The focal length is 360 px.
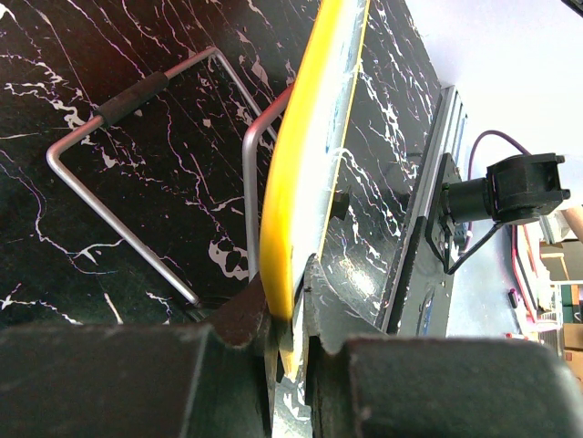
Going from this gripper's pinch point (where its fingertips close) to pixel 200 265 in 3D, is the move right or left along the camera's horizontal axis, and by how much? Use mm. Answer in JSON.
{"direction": "left", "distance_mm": 57}

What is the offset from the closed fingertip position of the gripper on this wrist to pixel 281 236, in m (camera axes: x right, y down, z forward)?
(0.000, -0.017, -0.081)

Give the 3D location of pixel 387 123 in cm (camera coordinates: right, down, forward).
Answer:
(12.3, -12.8, 46.2)

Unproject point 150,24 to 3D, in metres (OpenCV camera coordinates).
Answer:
(-0.092, -0.127, 0.226)

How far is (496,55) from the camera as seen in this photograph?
0.638 meters

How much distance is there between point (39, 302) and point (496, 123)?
2.832 ft

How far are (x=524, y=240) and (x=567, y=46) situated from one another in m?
0.479

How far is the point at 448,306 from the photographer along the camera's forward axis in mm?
510

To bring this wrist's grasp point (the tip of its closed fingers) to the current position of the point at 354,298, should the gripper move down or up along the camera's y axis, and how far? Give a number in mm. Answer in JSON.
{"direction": "down", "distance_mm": 55}

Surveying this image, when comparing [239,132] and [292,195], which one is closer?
[292,195]

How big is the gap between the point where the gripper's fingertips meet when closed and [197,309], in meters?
0.095

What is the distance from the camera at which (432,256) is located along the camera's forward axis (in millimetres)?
481

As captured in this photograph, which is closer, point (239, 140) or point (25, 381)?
point (25, 381)

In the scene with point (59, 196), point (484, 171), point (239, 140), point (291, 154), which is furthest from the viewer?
point (484, 171)

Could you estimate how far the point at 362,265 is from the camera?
36.5 cm

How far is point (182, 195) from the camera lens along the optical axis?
0.224 metres

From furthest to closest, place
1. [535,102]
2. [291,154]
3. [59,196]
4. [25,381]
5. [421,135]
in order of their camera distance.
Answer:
[535,102] → [421,135] → [59,196] → [291,154] → [25,381]

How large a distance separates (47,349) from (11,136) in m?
0.177

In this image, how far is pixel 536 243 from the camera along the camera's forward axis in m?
1.016

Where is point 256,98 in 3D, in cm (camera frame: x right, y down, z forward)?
(-3.0, -10.1, 28.7)

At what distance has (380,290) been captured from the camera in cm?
38.5

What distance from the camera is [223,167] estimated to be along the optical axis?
252 millimetres

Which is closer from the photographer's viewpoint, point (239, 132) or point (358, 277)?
point (239, 132)

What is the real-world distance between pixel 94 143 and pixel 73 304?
0.084 metres

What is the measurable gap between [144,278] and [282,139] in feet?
0.533

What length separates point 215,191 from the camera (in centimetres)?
24.4
